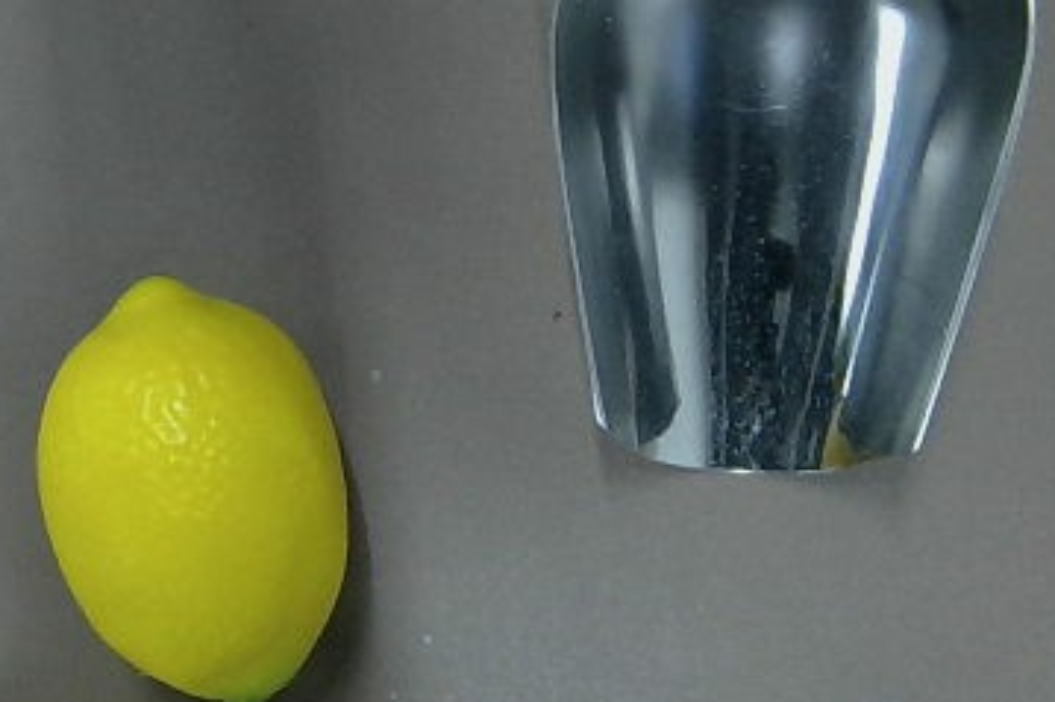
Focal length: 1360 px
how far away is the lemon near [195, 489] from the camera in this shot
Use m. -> 0.272 meters
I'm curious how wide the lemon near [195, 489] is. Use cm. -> 6.9 centimeters
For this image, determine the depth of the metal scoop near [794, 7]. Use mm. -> 286 millimeters
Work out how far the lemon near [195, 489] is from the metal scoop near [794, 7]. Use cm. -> 15.9 centimeters
